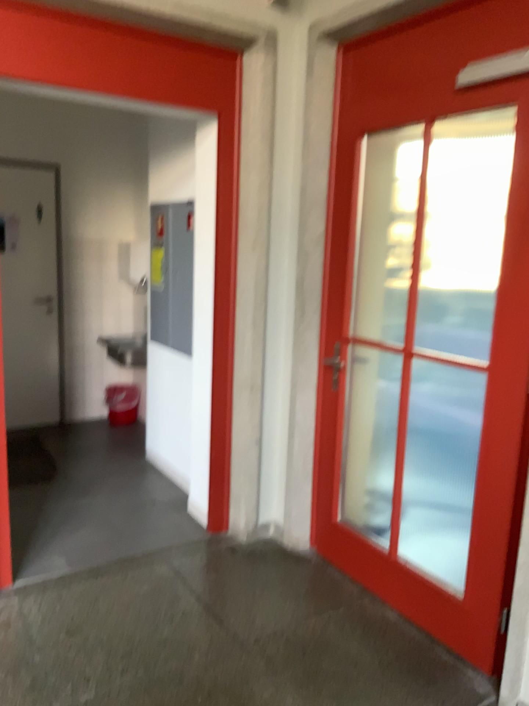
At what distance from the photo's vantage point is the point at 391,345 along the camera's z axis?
2.75 metres

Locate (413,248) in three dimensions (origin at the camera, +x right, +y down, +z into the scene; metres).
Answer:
(0.57, -0.40, 2.30)

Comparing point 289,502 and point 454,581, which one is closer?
point 454,581

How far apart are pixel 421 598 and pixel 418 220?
1489 mm

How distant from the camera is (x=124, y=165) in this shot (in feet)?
15.9

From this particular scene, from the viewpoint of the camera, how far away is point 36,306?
461 centimetres

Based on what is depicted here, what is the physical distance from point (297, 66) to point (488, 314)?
60.4 inches

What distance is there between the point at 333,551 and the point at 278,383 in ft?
2.80

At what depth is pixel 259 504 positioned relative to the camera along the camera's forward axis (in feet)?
10.2

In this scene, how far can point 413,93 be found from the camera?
2.28m

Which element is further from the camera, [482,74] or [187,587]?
[187,587]

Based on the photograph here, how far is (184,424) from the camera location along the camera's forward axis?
3.53 m

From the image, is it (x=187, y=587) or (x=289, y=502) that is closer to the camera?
(x=187, y=587)

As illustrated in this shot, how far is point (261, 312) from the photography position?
116 inches

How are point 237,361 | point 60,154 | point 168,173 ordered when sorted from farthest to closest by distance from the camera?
point 60,154, point 168,173, point 237,361

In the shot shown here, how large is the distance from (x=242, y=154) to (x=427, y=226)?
987 mm

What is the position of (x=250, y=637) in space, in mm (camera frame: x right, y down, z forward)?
(-57, 1099, 2281)

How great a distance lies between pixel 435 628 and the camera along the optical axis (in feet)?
7.59

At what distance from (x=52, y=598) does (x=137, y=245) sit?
3.12 metres

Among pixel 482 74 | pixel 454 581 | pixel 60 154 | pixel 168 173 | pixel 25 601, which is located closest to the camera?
pixel 482 74

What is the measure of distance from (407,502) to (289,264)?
125cm

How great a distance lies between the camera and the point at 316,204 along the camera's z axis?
2.79 m

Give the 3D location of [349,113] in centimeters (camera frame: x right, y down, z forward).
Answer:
(37, -104, 259)
